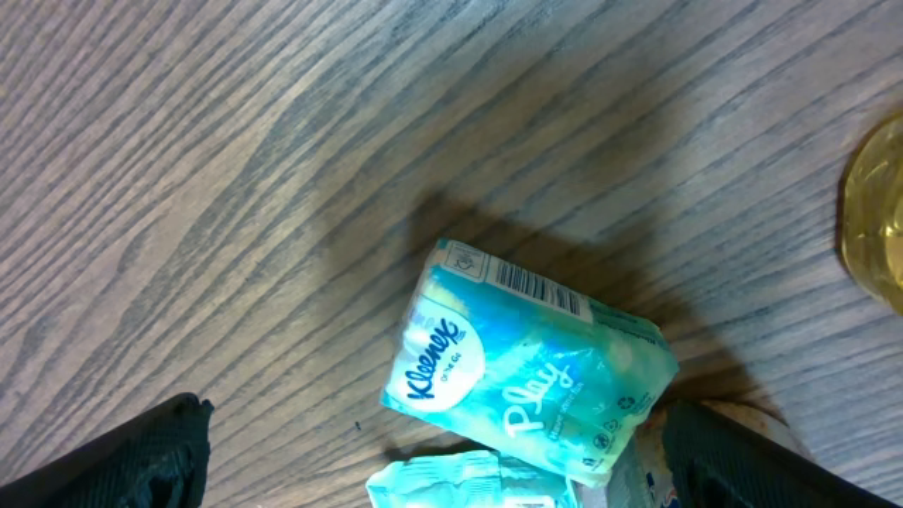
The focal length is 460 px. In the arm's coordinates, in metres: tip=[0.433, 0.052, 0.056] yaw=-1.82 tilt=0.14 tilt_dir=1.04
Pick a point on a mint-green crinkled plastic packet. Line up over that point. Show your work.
Mint-green crinkled plastic packet: pixel (531, 369)
Where the gripper would land: (464, 331)
Gap right in the image: about 0.019 m
Gap up in the image: about -0.010 m
Image right, in the arm's axes = (cos(yaw), sin(yaw)) = (cos(-1.82), sin(-1.82)) = (-0.247, -0.969)
Image up, in the arm's axes = (-sin(yaw), cos(yaw)) = (0.969, -0.247)
Move = gap right * image right + gap up * image up = 0.019 * (-0.247, -0.969) + (-0.010) * (0.969, -0.247) = (-0.014, -0.016) m
Target = tip + move = (0.433, 0.052) + (-0.014, -0.016) = (0.419, 0.036) m
Distance to move = sqrt((-0.014)^2 + (-0.016)^2) = 0.021 m
Lined up before the move (within 0.02 m)? 0.021 >= 0.02, so no
